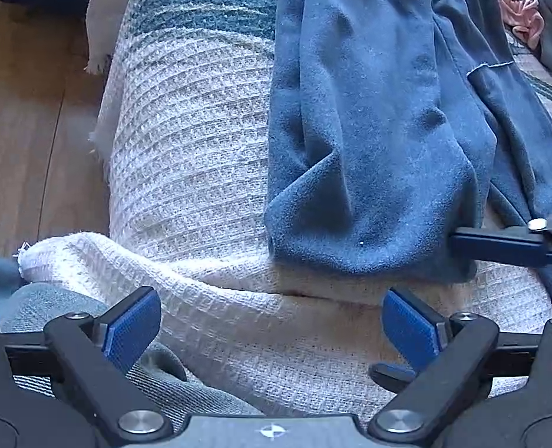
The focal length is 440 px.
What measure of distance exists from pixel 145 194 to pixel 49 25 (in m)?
0.63

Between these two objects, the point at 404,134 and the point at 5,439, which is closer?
the point at 5,439

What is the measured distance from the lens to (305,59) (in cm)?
23.3

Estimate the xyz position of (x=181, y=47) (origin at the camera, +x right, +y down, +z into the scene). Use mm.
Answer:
(-61, -113, 262)

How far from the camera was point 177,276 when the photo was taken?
20.6 cm

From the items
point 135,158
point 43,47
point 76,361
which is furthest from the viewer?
point 43,47

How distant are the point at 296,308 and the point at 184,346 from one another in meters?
0.06

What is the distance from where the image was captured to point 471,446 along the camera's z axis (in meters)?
0.05

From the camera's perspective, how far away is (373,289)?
0.699 feet

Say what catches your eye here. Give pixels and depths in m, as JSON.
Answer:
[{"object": "white knitted sofa cover", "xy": [195, 126], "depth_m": 0.245}]

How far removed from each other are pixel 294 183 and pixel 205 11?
0.15m

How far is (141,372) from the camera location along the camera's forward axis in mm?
172

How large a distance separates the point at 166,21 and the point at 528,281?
0.32m

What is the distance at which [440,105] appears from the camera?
26.8 centimetres

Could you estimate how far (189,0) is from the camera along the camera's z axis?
0.27 m

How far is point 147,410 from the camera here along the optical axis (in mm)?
64

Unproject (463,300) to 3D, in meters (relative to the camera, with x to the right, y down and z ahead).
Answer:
(0.115, 0.048, 0.251)

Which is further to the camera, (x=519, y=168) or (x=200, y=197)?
(x=519, y=168)
